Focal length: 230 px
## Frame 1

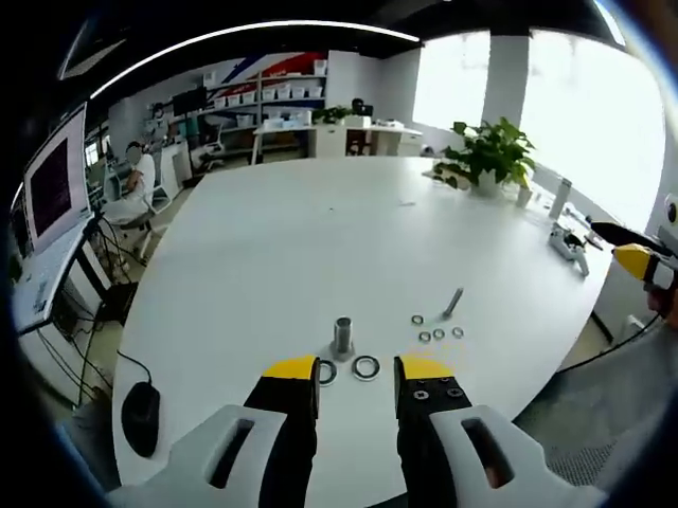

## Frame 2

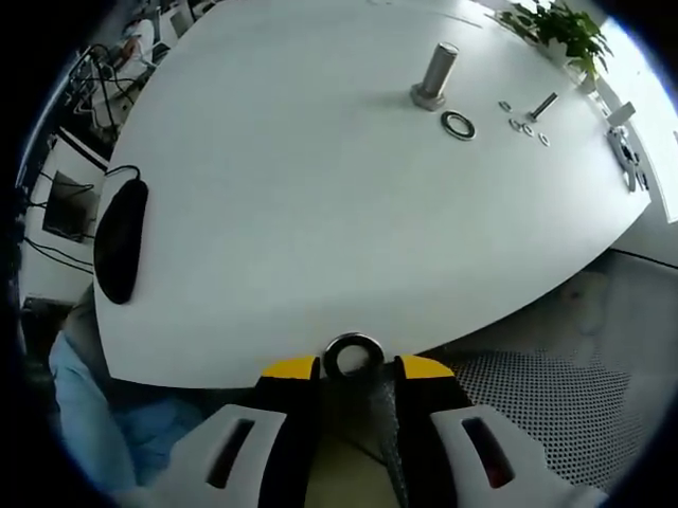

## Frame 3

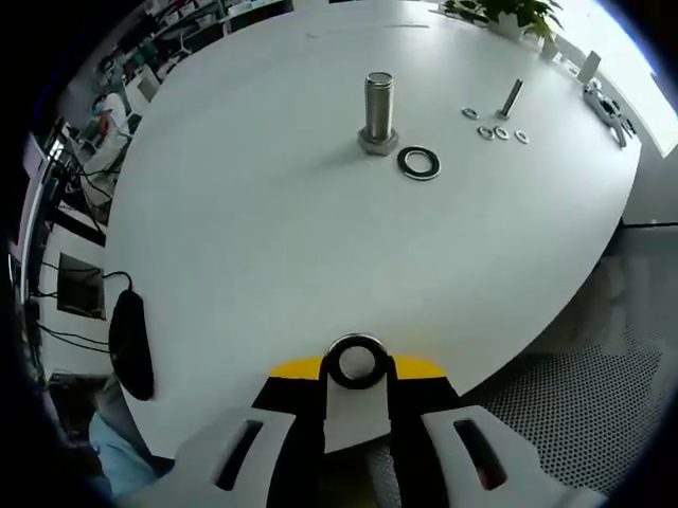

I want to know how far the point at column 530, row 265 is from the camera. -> 13.2 centimeters
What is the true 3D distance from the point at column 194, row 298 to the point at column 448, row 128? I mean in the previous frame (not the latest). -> 23.5 centimeters
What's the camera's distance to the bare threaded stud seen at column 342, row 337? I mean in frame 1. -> 22.7 centimeters
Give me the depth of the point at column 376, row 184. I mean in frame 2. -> 14.2 centimeters
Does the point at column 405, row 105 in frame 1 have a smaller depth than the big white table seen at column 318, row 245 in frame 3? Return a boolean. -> False
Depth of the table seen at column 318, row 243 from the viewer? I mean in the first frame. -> 43.9 centimeters
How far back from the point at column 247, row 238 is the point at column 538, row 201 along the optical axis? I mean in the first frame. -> 47.6 centimeters
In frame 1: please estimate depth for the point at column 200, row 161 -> 333.6 centimeters
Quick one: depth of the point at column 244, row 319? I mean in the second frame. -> 12.3 centimeters
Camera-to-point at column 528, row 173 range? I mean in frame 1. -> 71.0 centimeters
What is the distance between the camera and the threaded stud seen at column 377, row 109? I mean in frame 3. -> 12.4 centimeters
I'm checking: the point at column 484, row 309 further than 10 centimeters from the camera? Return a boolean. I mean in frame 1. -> True
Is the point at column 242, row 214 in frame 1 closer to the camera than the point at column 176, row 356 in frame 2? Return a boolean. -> False
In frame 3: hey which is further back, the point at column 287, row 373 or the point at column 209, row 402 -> The point at column 209, row 402
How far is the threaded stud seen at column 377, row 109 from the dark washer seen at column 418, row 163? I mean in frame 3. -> 5.6 centimeters
